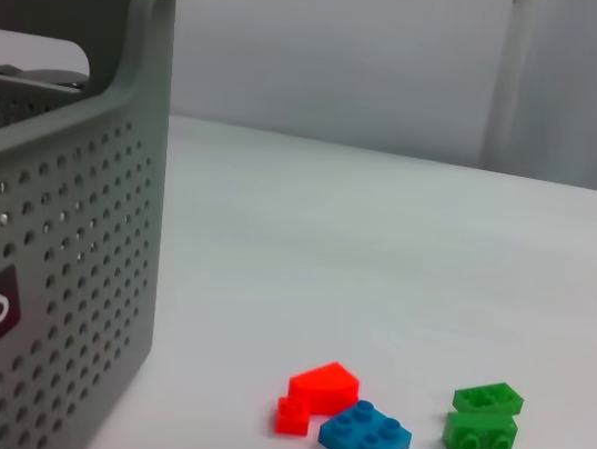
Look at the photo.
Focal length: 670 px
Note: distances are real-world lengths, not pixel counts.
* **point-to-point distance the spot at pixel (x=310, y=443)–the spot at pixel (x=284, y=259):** 199 millimetres
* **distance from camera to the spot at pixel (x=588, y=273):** 537 millimetres
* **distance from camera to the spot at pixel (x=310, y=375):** 345 millimetres
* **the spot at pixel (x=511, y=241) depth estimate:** 582 millimetres
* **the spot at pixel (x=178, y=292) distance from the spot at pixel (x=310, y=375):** 131 millimetres
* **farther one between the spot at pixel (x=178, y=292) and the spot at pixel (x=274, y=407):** The spot at pixel (x=178, y=292)
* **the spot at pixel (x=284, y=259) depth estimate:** 503 millimetres
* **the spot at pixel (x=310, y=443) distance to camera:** 320 millimetres
